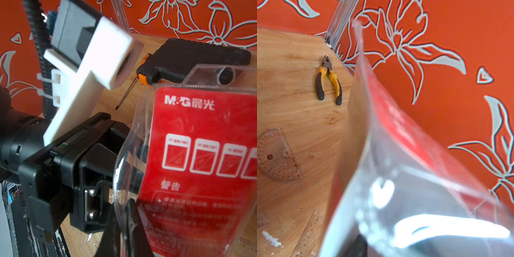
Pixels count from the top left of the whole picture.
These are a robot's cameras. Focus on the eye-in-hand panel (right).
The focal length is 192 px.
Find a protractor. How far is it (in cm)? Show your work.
Position in the image: (276, 156)
Edges: (261, 133), (284, 181)
Size in pixels = sqrt((284 - 261)^2 + (181 - 133)^2) = 53 px
Real size: about 8.7 cm
Distance = focal length * real size / size in pixels = 192 * 8.7 / 53 = 31.5 cm
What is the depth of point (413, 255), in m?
0.08
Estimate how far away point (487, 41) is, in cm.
45.1
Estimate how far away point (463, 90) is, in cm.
50.5
